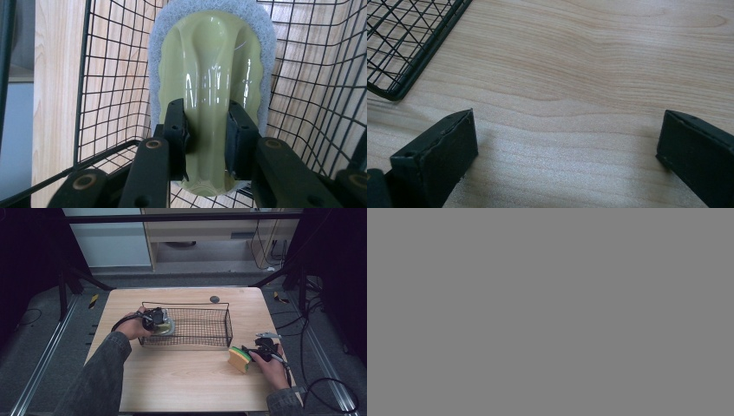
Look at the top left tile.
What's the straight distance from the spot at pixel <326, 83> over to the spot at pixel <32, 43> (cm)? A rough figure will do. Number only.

168

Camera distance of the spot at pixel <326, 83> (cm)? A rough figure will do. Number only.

13

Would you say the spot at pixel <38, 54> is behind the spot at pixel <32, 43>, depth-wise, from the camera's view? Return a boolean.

False

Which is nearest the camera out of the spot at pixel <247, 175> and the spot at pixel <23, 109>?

spot at pixel <247, 175>

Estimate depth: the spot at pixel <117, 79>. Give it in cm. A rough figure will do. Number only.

21

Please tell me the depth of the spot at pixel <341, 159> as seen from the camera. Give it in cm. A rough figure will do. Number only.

13

